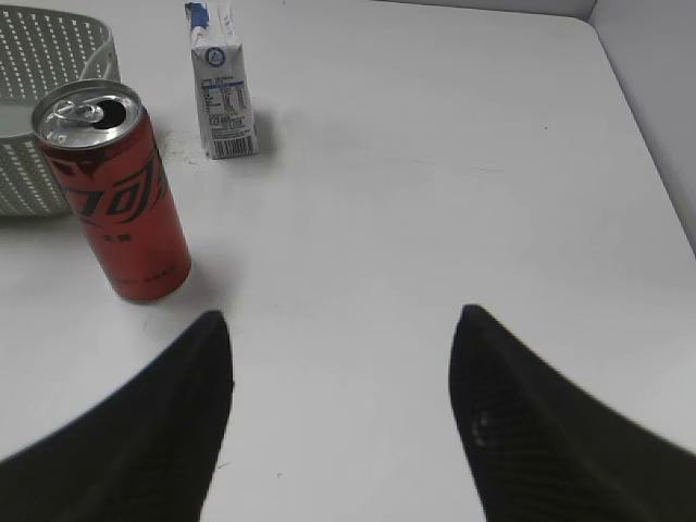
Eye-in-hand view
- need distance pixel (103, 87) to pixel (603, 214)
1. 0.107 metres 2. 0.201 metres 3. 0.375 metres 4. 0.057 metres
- 3.
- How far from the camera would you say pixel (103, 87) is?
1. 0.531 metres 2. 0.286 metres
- 2.
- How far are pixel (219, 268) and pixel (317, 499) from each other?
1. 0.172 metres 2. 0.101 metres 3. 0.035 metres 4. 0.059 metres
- 1.
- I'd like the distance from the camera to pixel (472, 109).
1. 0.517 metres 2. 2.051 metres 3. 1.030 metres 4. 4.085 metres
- 1.
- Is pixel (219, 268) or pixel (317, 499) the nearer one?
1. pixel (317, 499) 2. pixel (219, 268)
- 1.
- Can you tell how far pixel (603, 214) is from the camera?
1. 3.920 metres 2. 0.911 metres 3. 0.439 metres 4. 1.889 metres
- 3.
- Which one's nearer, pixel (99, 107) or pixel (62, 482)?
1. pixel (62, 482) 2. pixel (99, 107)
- 1.
